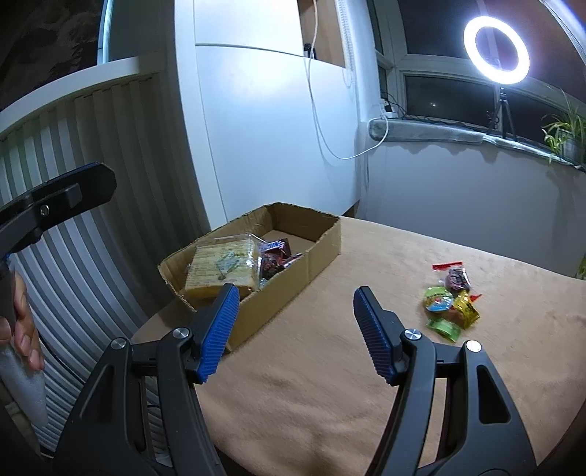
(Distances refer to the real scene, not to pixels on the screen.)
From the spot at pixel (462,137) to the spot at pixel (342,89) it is 43.3 centimeters.
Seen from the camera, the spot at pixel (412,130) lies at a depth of 64.8 centimeters.
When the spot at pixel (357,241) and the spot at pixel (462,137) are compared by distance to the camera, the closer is the spot at pixel (357,241).
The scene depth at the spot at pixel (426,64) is 94.0 centimeters.
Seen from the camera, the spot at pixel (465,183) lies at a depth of 59.6 centimeters.
